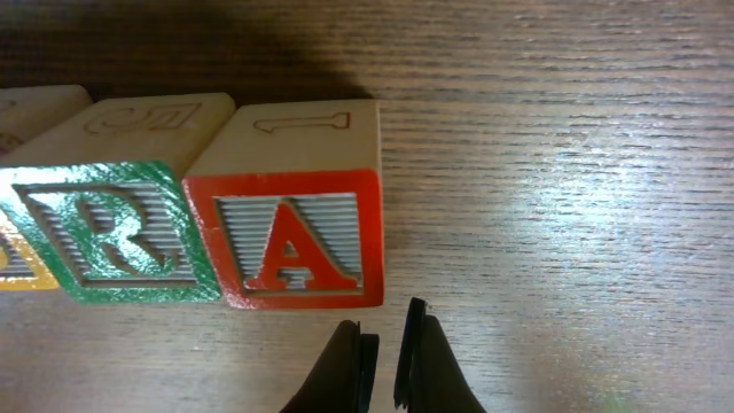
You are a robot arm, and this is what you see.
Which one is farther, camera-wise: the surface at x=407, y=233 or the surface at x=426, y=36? Farther: the surface at x=407, y=233
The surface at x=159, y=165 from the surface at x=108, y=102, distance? About 1.3 in, straight-line.
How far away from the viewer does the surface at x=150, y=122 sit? Depth: 2.6 in.
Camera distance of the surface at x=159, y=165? I'd say 2.2 in.
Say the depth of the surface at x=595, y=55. I'd estimate 2.9 in.
